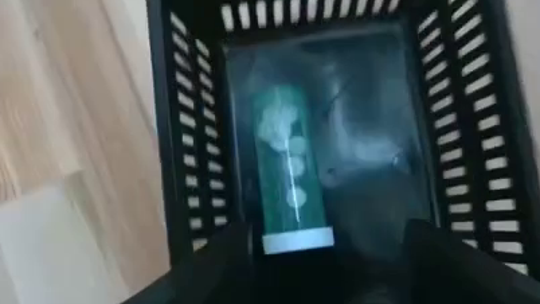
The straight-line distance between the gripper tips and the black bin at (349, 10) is 0.110 metres.
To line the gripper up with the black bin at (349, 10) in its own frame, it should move 0.016 metres right and 0.053 metres up.
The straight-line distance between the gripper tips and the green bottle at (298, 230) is 0.053 metres.
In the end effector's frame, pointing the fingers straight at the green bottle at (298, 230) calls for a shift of 0.006 metres left and 0.023 metres down.
